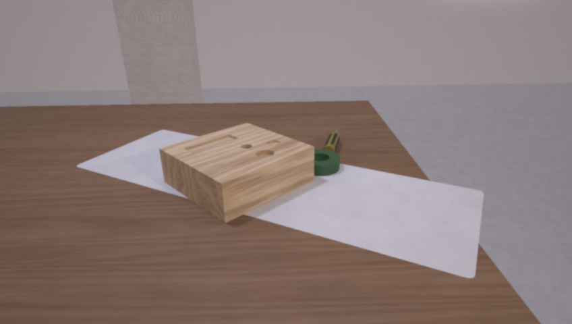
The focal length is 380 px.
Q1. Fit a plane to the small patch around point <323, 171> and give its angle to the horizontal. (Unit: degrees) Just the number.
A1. 90

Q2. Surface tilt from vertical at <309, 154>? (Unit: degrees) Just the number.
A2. 0

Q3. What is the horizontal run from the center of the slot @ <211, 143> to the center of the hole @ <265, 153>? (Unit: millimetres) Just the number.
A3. 96

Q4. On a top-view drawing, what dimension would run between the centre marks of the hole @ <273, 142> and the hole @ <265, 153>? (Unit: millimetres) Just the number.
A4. 44

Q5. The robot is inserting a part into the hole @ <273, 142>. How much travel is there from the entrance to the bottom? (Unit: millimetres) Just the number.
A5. 3

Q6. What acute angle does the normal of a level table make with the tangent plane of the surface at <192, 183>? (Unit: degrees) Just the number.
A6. 0

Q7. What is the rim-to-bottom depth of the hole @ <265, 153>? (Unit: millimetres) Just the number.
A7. 6

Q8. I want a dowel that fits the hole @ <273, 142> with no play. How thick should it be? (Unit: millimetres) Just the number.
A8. 21

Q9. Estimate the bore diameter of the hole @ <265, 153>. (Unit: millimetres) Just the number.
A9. 27

